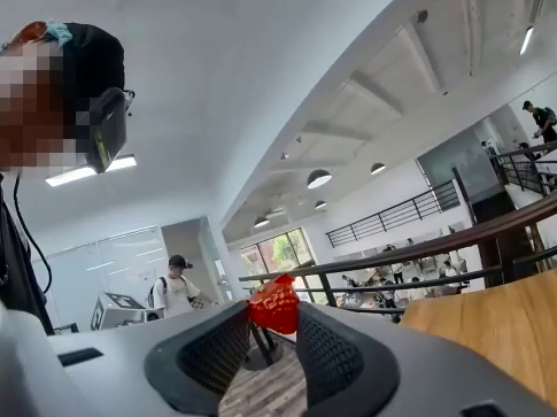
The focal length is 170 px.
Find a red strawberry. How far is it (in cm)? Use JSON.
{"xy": [275, 304], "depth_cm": 10.8}
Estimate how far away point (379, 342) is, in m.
0.06
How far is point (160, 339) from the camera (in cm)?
5.7
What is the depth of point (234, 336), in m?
0.09
